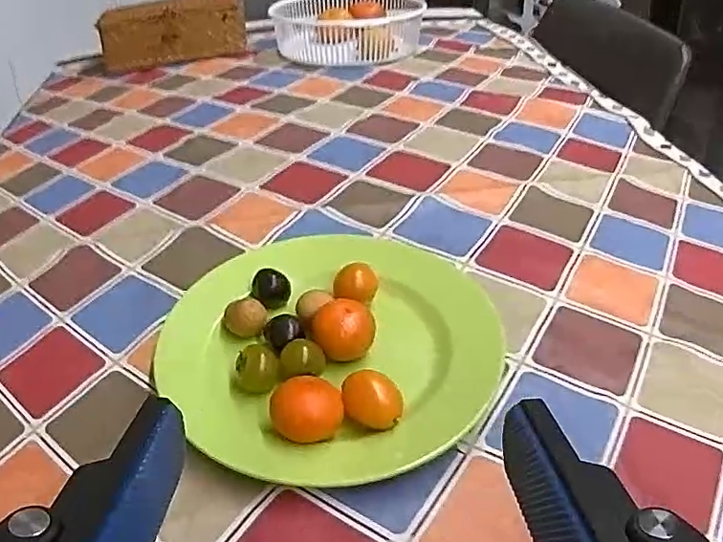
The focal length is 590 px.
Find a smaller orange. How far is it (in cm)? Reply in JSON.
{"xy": [374, 399], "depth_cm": 31.3}
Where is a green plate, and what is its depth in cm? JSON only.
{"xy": [437, 347], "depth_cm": 37.4}
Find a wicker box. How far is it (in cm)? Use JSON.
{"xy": [187, 28], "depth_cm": 91.4}
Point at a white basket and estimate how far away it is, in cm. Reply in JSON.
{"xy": [310, 40], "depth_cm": 86.5}
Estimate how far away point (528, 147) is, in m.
0.621
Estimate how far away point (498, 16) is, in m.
2.173
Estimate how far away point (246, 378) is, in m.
0.340
